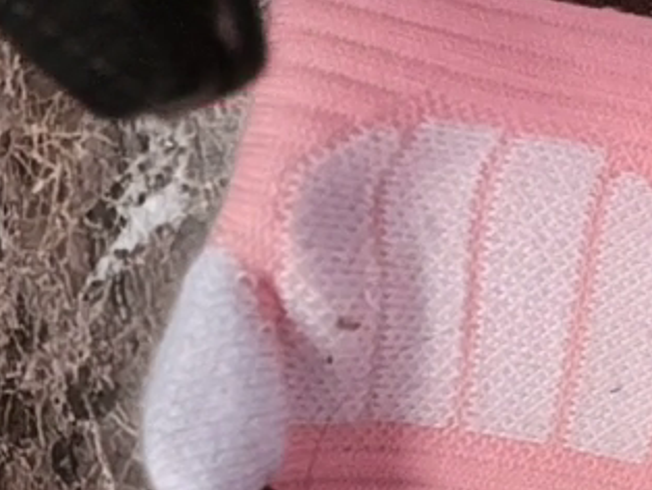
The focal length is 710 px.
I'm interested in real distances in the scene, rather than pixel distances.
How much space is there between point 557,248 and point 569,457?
28mm

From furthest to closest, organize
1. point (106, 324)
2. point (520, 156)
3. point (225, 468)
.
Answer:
point (106, 324), point (520, 156), point (225, 468)

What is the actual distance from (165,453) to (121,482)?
7.9 cm

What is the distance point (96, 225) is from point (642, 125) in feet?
0.351

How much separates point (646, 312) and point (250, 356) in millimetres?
53

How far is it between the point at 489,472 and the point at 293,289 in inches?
1.50

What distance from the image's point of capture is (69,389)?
14.5cm

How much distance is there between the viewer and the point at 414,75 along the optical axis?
92 millimetres

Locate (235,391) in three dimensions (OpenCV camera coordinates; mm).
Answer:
(-9, 16, 74)

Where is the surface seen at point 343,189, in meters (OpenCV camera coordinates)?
(0.002, -0.007, 0.087)

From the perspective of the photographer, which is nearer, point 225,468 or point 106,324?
point 225,468

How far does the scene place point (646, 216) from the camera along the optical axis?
8.9 cm

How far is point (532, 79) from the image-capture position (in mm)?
92

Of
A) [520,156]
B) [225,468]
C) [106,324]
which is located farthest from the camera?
[106,324]

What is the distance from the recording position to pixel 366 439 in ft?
0.300

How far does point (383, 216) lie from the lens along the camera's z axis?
0.089 metres

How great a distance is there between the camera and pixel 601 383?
0.295ft

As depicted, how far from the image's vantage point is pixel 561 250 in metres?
0.090

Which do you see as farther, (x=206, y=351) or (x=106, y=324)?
(x=106, y=324)

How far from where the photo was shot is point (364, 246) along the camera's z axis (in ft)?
0.288

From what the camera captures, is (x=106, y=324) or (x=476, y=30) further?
(x=106, y=324)

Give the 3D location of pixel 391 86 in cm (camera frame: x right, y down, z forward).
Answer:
(0.9, -2.0, 9.1)

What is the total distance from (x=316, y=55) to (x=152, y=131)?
0.061 meters
